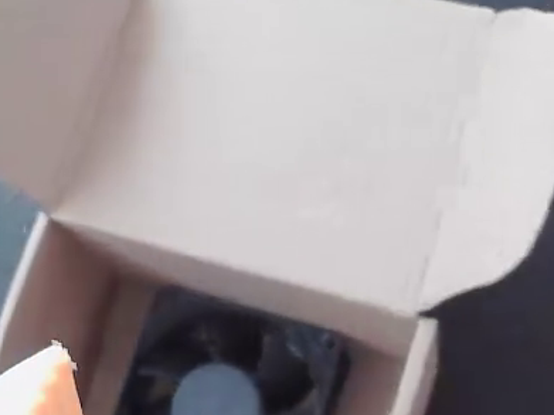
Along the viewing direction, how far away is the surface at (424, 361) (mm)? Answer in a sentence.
The camera is separated from the surface at (424, 361) by 269 mm.
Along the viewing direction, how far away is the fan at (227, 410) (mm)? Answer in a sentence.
The camera is separated from the fan at (227, 410) by 335 mm.
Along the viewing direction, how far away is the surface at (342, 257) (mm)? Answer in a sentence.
The camera is separated from the surface at (342, 257) by 288 mm.
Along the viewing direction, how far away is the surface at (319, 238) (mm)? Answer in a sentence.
The camera is separated from the surface at (319, 238) by 292 mm.
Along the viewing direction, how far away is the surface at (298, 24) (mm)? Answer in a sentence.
The camera is separated from the surface at (298, 24) by 314 mm.
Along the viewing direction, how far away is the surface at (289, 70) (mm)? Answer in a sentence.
The camera is separated from the surface at (289, 70) by 311 mm.
